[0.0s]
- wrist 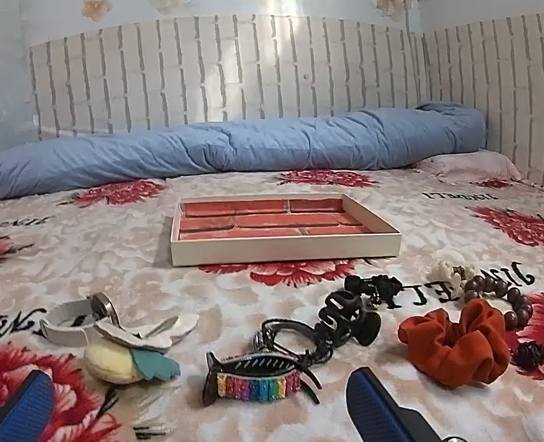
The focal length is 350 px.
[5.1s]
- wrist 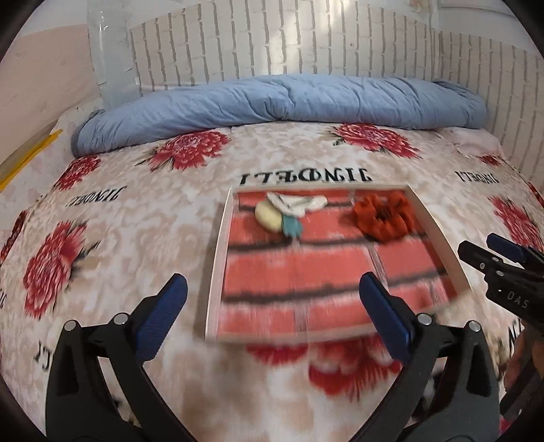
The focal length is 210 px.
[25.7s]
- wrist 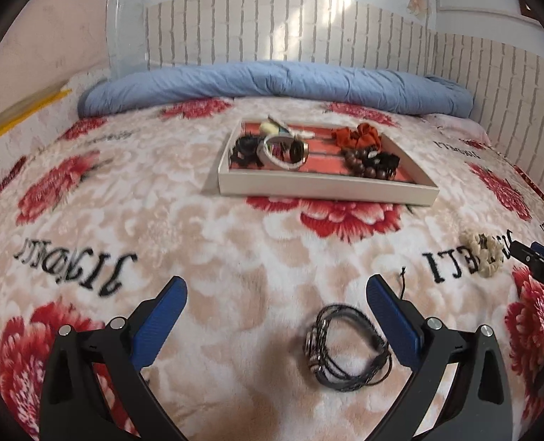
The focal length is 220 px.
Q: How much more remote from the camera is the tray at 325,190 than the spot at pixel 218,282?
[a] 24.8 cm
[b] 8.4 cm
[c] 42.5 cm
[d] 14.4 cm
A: [b]
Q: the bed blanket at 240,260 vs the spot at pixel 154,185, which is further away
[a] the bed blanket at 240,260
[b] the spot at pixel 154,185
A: [b]
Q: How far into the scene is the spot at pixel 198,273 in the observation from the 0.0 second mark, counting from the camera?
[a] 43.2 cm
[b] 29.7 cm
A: [a]
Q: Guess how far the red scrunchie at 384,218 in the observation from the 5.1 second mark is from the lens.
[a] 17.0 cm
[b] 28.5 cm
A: [b]
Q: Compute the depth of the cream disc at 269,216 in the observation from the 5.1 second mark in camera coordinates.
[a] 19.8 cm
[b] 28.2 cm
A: [b]
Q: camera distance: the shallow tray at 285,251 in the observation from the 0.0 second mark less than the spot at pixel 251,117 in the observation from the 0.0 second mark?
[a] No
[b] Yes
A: [b]
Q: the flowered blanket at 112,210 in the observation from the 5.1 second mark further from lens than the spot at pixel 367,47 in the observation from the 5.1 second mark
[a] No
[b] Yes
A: [a]
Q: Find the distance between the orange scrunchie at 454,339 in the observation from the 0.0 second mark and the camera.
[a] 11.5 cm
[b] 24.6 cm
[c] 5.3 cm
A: [b]
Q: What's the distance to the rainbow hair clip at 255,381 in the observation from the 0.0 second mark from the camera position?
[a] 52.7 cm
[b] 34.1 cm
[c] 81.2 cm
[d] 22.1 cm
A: [d]
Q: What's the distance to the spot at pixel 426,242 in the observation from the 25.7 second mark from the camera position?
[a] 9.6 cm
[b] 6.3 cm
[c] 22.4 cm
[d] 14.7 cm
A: [c]
